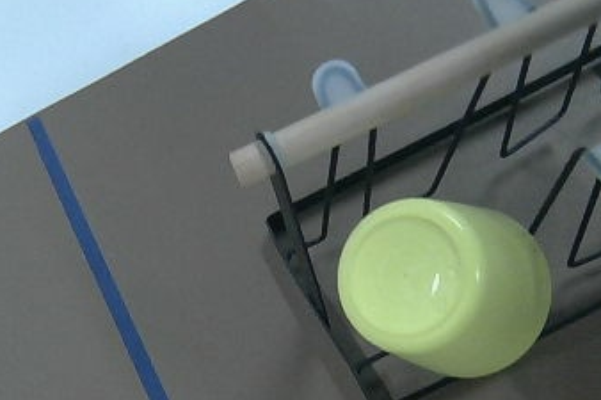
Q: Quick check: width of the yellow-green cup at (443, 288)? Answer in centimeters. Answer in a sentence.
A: Width-wise, the yellow-green cup at (443, 288) comes in at 6.6 cm.
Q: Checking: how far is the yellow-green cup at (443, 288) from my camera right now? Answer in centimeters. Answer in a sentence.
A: The range from the camera to the yellow-green cup at (443, 288) is 30.1 cm.
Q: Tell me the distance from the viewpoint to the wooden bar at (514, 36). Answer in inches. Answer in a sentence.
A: The depth of the wooden bar at (514, 36) is 12.1 in.
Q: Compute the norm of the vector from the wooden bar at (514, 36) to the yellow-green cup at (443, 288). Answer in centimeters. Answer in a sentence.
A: Taking depth into account, the wooden bar at (514, 36) and the yellow-green cup at (443, 288) are 9.8 cm apart.
